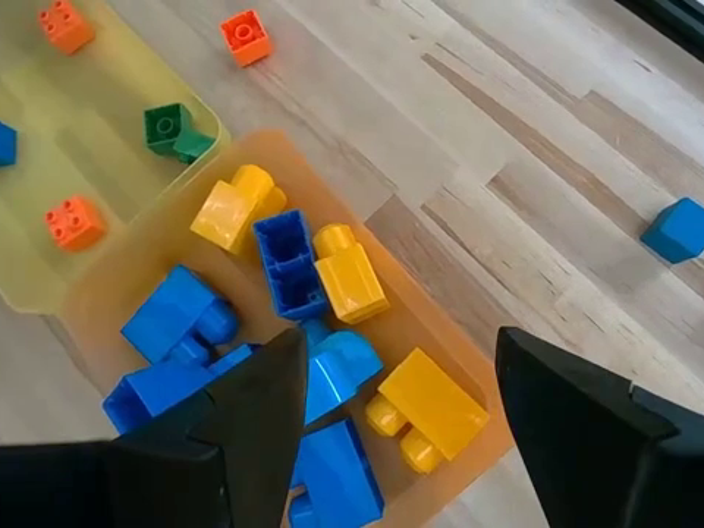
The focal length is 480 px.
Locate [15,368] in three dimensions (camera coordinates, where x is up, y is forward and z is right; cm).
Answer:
(-8.3, 37.8, -26.5)

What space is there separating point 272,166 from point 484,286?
0.566 ft

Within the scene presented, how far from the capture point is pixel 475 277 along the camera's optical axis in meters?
0.34

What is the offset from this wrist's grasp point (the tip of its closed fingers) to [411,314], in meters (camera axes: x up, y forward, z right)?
(-0.017, 0.229, 0.029)

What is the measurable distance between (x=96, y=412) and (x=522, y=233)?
0.35m

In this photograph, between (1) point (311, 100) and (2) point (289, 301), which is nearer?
(2) point (289, 301)

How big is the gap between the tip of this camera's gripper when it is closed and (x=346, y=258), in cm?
18.6

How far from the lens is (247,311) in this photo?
0.36 meters

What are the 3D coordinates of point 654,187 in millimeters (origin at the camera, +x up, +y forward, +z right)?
(56, 340, 221)

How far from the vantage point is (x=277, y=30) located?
1.340 ft

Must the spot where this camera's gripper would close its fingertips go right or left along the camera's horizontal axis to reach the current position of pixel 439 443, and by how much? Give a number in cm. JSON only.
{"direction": "right", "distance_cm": 4.1}

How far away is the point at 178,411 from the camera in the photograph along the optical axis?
0.07 meters

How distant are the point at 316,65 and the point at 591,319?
0.29 meters

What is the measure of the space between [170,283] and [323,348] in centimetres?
12.3

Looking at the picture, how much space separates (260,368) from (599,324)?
0.31m

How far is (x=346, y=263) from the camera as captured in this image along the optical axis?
0.959 ft

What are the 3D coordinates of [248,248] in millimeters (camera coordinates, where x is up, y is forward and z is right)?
(11, 330, -71)

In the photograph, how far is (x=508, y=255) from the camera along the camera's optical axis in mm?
345

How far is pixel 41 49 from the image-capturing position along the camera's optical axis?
1.429ft

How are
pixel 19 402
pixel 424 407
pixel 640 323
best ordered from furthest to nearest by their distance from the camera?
pixel 19 402
pixel 640 323
pixel 424 407

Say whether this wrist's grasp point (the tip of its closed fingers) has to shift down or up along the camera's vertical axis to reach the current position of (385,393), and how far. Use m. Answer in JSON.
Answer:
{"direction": "down", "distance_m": 0.064}

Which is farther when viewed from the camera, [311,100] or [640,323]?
[311,100]

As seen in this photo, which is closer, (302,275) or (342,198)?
(302,275)

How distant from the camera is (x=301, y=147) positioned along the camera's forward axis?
383 millimetres

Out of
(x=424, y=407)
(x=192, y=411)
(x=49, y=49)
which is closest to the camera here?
(x=192, y=411)

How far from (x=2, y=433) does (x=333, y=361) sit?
277 millimetres

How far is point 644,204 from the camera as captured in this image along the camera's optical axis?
339mm
